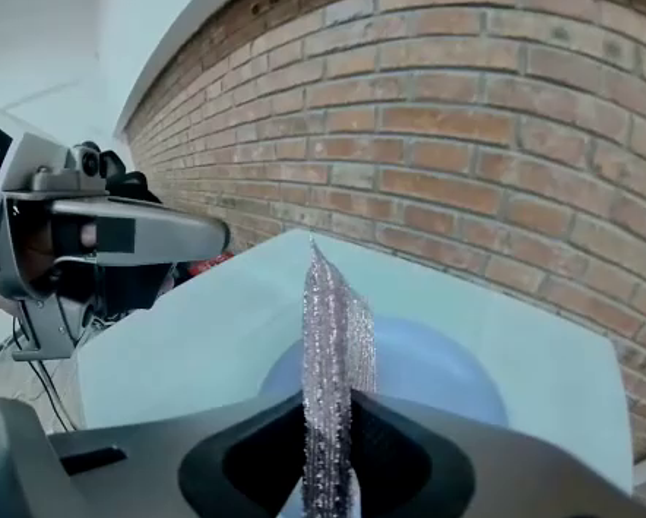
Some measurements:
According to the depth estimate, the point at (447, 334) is 27.7 centimetres from the camera.
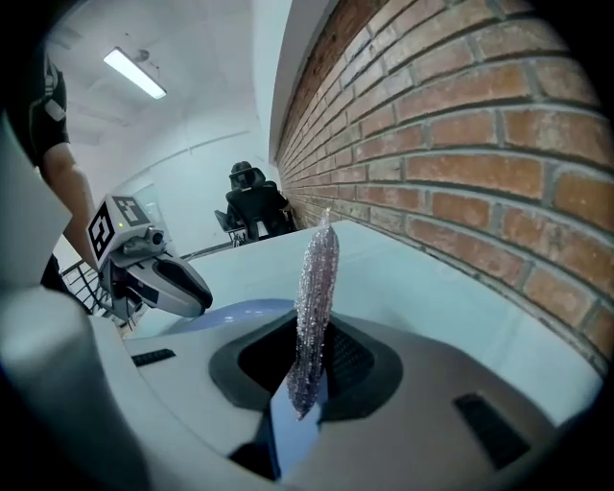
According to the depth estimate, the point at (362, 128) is 30.5 centimetres from the camera.
